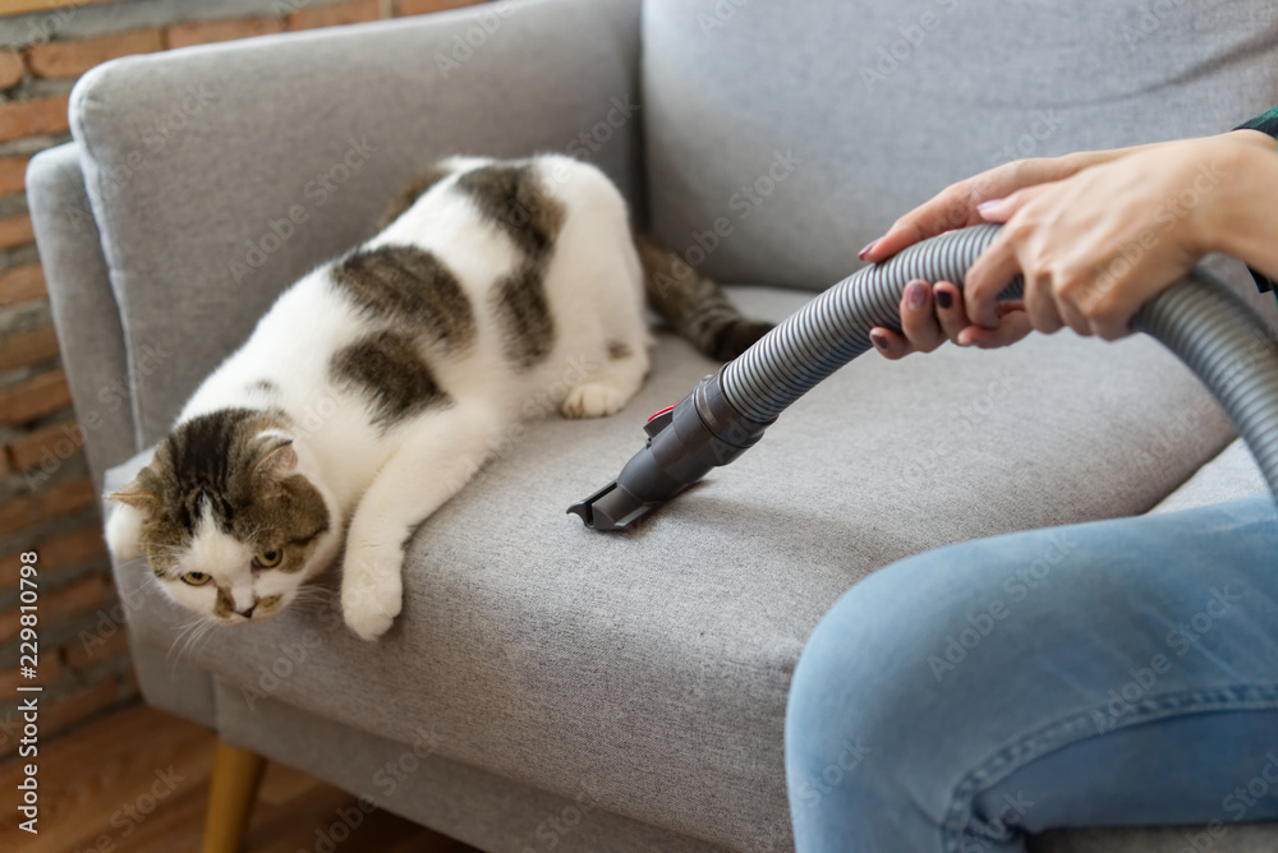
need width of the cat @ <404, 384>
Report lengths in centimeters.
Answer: 17.2 centimeters
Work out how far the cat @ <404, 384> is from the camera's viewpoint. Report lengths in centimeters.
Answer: 114.7 centimeters
